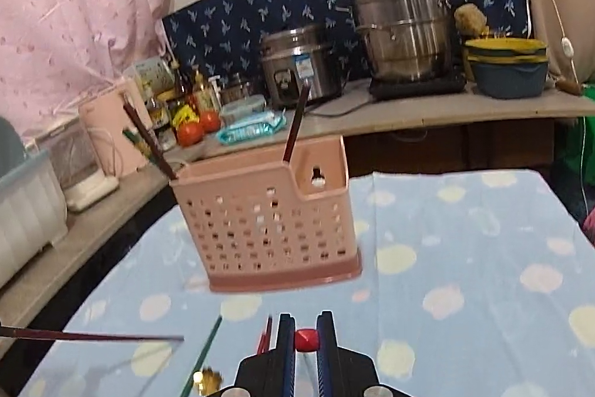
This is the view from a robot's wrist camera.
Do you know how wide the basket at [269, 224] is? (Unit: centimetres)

~18.1 cm

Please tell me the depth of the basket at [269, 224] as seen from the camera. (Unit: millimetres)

~379 mm

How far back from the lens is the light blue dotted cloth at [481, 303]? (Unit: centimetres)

~32.0 cm

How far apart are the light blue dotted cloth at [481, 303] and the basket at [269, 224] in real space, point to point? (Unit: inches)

~9.0 in

